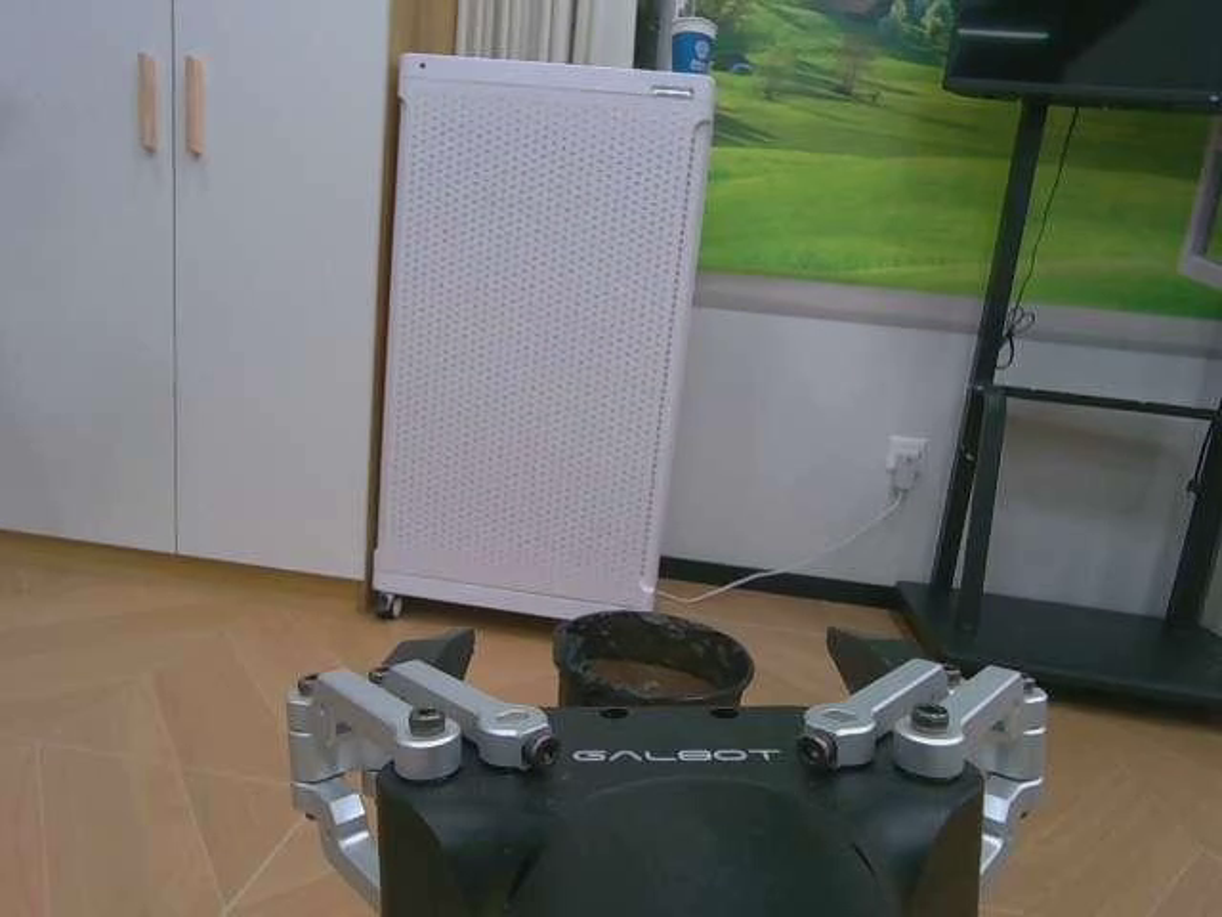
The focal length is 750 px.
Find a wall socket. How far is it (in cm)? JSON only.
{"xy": [905, 449], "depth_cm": 180.4}
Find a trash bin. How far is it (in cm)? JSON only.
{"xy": [617, 658], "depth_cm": 99.3}
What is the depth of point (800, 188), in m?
1.741
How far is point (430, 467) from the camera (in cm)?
144.9
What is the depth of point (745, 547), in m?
1.914
